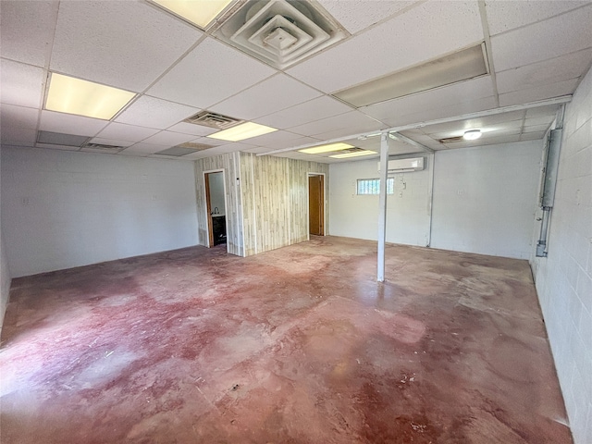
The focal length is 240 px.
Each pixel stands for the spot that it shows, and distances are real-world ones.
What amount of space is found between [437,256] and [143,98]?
5.96m

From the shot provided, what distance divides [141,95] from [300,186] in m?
5.13

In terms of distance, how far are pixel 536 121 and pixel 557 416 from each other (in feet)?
12.5

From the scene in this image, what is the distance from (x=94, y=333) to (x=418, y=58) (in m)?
4.10

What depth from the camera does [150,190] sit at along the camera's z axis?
618 cm

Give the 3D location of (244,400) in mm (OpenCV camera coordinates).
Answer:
(-374, 1304, 1750)

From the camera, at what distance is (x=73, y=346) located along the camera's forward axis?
7.99ft

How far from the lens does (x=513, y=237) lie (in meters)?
5.08

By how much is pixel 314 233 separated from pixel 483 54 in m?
7.00

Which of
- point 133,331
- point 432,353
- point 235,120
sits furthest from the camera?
point 235,120

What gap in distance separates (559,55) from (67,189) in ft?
24.4

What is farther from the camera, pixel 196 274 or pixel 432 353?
pixel 196 274

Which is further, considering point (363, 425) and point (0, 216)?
point (0, 216)

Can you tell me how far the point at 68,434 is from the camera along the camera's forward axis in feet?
4.98

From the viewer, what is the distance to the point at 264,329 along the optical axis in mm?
2654

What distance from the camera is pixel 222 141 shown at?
4582mm

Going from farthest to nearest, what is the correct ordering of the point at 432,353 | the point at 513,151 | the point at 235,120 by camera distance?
the point at 513,151
the point at 235,120
the point at 432,353

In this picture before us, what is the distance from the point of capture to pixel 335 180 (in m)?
8.06

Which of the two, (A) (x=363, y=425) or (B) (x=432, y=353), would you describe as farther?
(B) (x=432, y=353)

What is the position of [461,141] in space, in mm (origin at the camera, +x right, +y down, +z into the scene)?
(3383, -1640, 4922)

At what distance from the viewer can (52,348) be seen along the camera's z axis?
241 cm

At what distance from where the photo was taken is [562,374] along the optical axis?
1798mm

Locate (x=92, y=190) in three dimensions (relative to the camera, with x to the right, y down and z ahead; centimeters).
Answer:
(-449, -70, 529)
